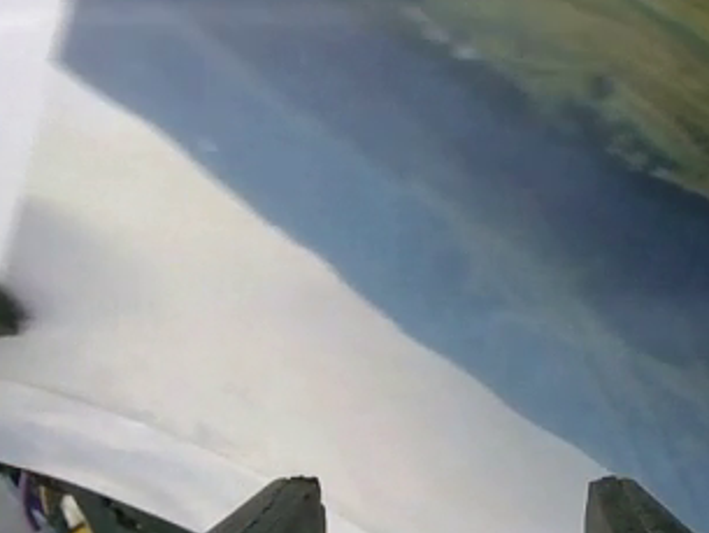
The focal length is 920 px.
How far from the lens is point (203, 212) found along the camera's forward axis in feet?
0.710

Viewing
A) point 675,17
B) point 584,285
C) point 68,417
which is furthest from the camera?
point 68,417

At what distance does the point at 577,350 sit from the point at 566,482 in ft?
0.124

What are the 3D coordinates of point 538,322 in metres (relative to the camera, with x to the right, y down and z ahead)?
(0.038, 0.011, 0.186)

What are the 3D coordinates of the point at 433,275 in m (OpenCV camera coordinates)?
(0.017, 0.002, 0.197)

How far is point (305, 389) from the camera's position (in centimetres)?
23.1

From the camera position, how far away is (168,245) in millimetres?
223

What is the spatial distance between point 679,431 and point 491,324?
46 mm

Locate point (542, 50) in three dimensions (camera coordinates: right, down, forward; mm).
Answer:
(33, -38, 162)

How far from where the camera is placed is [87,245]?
225mm

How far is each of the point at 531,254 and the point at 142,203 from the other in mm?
92

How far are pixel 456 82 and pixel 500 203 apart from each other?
2.4 cm

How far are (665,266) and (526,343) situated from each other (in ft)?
0.128

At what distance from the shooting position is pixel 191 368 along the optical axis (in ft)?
0.771

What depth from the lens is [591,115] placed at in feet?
0.524

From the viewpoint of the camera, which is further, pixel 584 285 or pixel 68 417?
pixel 68 417

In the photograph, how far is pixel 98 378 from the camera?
24.7cm

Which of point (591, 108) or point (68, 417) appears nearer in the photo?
point (591, 108)

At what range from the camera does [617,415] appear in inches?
7.19

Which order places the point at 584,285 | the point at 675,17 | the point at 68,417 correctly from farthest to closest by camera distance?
1. the point at 68,417
2. the point at 584,285
3. the point at 675,17

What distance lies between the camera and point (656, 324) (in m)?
0.167

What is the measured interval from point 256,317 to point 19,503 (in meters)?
0.423

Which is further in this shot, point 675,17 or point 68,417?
point 68,417
